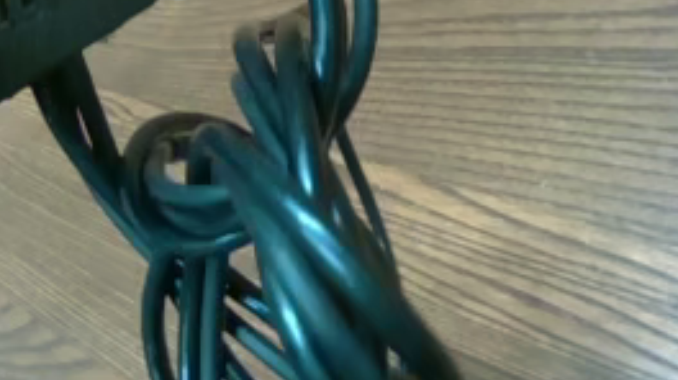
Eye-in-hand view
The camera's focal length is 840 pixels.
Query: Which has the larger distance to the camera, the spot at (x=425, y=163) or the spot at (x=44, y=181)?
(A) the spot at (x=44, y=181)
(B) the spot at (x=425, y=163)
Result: (A) the spot at (x=44, y=181)
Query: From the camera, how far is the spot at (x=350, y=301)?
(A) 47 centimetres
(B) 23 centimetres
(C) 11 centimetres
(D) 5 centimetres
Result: (C) 11 centimetres
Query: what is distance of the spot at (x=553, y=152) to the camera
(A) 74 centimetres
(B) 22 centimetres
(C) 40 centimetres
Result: (C) 40 centimetres
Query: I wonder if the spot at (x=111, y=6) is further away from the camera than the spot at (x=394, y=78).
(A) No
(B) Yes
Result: (A) No
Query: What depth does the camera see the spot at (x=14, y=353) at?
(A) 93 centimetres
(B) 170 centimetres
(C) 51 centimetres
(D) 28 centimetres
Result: (C) 51 centimetres
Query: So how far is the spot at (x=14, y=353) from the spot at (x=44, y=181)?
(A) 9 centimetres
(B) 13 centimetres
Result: (B) 13 centimetres
